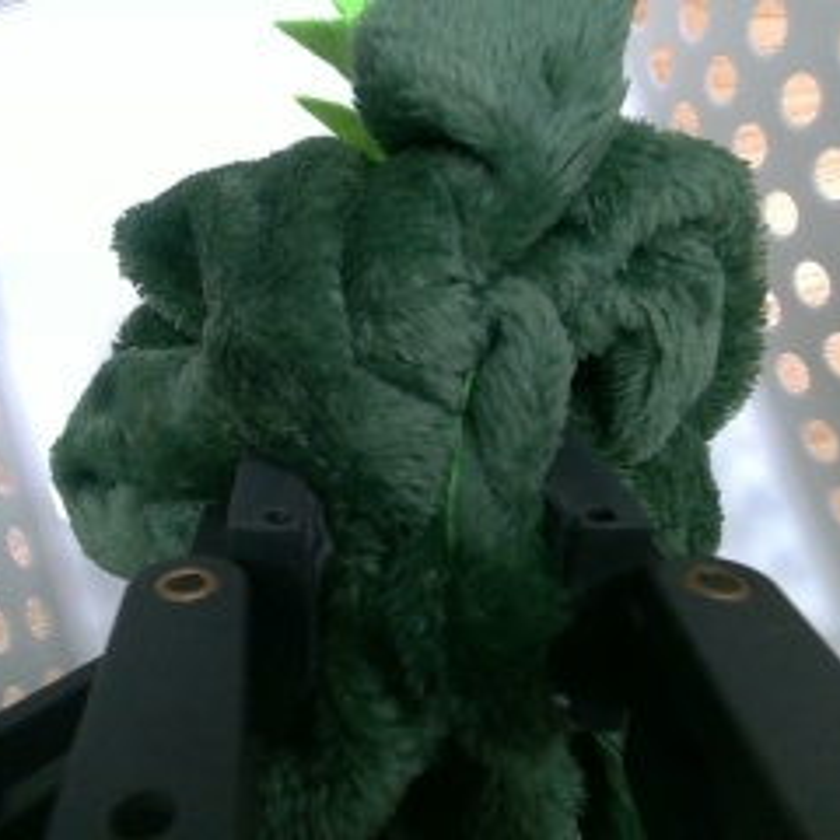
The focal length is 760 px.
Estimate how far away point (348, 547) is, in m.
0.078
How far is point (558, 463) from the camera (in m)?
0.083
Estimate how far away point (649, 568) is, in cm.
7.3
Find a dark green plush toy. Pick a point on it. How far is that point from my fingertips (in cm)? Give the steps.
Where the fingertips would meet: at (390, 470), depth ≈ 11.4 cm
Dark green plush toy: at (456, 295), depth ≈ 7.5 cm
Forward = object depth - fingertip depth = 7.5 - 11.4 = -3.9 cm
Right of the fingertips ≈ 0.3 cm
Down from the fingertips ≈ -2.0 cm
Distance = sqrt(forward^2 + right^2 + down^2) = sqrt((-3.9)^2 + 0.3^2 + (-2.0)^2) = 4.4 cm
